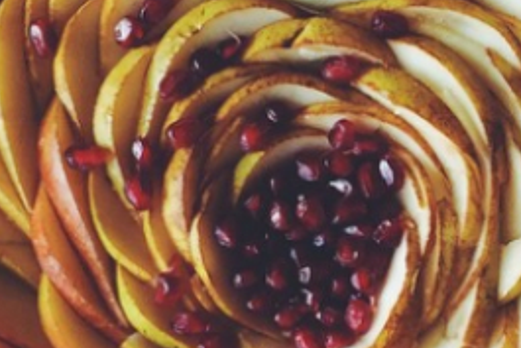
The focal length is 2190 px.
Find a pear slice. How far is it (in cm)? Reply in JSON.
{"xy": [10, 95], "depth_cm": 64.3}
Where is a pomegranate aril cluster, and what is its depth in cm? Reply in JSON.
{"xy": [319, 240], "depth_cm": 67.6}
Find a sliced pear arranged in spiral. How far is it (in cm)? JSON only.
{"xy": [278, 193], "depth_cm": 68.0}
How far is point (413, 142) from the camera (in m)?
0.660
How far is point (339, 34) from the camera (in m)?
0.652
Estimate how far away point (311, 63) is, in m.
0.663
